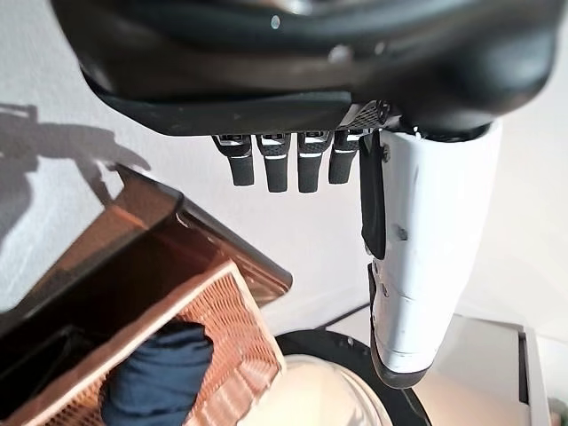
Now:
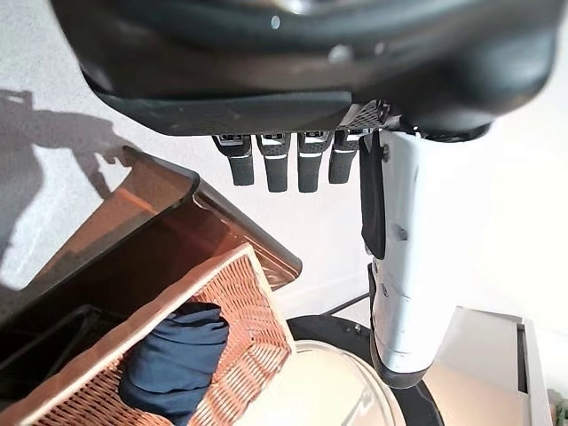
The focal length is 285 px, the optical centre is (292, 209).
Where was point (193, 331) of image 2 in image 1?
[174, 352]
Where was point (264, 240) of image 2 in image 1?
[252, 256]
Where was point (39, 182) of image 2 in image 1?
[29, 201]
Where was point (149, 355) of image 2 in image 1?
[130, 377]
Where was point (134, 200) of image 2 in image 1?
[126, 216]
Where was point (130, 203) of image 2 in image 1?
[121, 219]
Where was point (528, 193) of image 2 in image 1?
[523, 200]
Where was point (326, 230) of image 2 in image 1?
[322, 240]
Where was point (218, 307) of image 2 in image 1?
[202, 326]
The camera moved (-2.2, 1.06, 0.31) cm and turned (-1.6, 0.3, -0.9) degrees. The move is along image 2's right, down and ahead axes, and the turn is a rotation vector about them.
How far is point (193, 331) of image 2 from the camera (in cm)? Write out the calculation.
In image 1: (174, 352)
Lens distortion: small
Corrected for the turn = (174, 352) rotated by (1.6, -0.3, 0.9) degrees = (172, 341)
Shift in x = 172 − 193 = -21 px
Pixels from centre = 172 − 292 = -120 px
Depth = (focal length × move right − pixels from centre × move ahead) ÷ shift = (285 × (-2.2) − (-120) × 0.31) ÷ (-21) = (-627 − (-37.2)) ÷ (-21) = -589.8 ÷ (-21) = 28.1 cm
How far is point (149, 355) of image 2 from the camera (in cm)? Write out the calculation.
In image 1: (130, 377)
Lens distortion: small
Corrected for the turn = (130, 377) rotated by (1.6, -0.3, 0.9) degrees = (128, 364)
Shift in x = 128 − 149 = -21 px
Pixels from centre = 128 − 292 = -164 px
Depth = (focal length × move right − pixels from centre × move ahead) ÷ shift = (285 × (-2.2) − (-164) × 0.31) ÷ (-21) = (-627 − (-50.84)) ÷ (-21) = -576.16 ÷ (-21) = 27.4 cm
